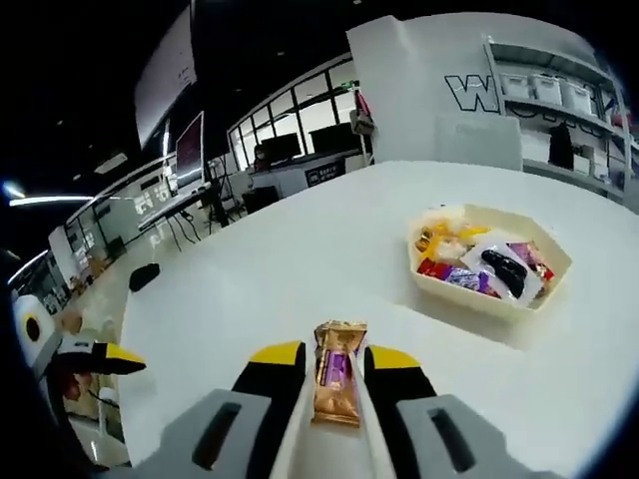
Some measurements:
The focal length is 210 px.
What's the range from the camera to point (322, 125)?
Roughly 3277 mm.

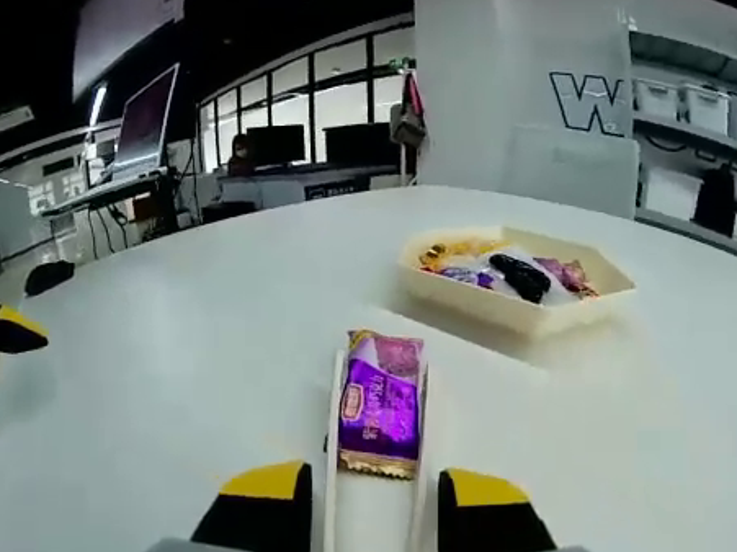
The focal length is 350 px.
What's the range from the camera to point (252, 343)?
Roughly 216 mm.

